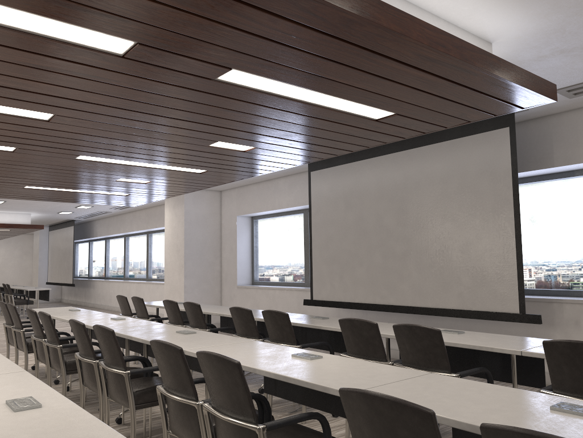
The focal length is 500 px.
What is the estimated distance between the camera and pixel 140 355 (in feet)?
25.0

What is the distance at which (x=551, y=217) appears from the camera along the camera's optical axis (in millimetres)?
5932

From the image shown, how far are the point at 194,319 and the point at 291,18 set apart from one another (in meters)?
4.00

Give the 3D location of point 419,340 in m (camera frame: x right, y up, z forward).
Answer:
(0.82, -0.78, 3.24)

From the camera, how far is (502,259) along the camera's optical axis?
5.27 meters

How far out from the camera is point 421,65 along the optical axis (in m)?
2.92

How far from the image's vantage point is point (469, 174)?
5600mm

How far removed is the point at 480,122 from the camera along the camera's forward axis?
5.54 m

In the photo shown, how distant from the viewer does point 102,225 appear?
653 inches

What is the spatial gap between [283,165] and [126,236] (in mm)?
11461

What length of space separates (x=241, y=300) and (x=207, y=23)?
321 inches

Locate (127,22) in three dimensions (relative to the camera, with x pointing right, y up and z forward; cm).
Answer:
(-77, 92, 236)

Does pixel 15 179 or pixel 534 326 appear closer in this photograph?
pixel 534 326

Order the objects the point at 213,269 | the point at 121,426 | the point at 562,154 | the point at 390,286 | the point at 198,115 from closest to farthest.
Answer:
the point at 198,115, the point at 121,426, the point at 562,154, the point at 390,286, the point at 213,269

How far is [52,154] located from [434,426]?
15.6 feet

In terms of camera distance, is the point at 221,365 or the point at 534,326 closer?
the point at 221,365

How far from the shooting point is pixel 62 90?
3236 mm

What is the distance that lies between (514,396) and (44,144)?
4313 mm

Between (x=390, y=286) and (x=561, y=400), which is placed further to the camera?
(x=390, y=286)

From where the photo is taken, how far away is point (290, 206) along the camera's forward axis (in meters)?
9.04

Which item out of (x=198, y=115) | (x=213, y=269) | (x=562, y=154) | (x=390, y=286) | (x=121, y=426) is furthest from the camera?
(x=213, y=269)

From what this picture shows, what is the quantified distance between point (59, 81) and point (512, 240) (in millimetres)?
4380

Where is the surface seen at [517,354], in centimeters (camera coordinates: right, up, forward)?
(140, -83, 312)
